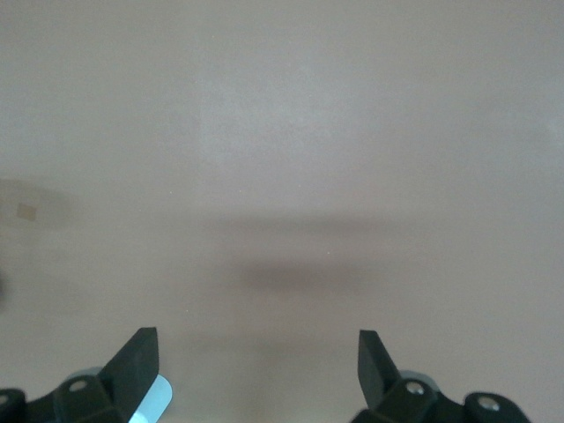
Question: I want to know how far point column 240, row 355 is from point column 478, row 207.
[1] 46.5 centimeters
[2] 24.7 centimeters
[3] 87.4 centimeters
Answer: 1

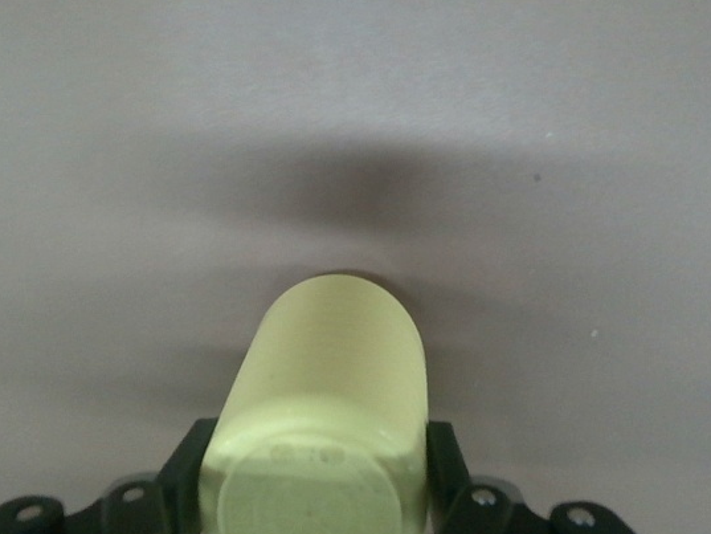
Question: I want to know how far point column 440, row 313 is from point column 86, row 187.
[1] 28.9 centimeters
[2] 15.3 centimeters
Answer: 2

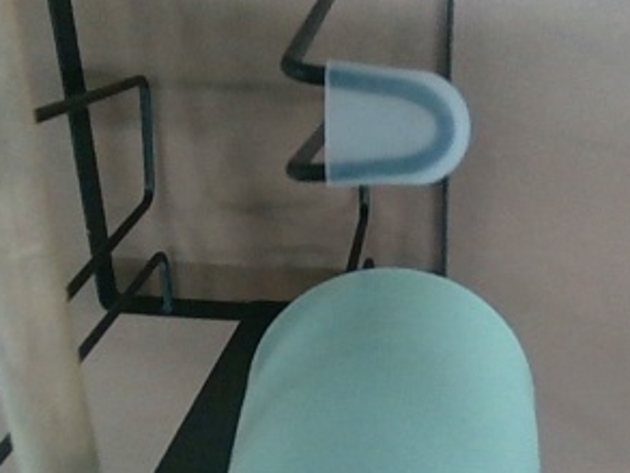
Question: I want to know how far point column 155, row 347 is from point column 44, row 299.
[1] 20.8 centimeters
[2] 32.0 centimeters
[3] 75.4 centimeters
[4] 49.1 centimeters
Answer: 1

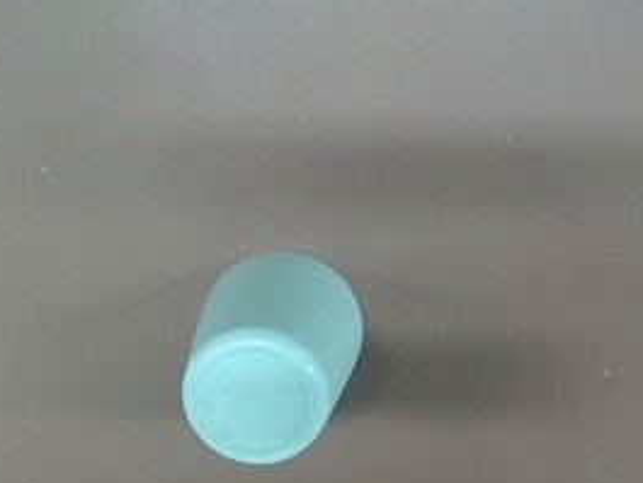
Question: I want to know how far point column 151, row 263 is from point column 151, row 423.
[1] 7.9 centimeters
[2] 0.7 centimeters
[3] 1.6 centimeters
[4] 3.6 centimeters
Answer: 1

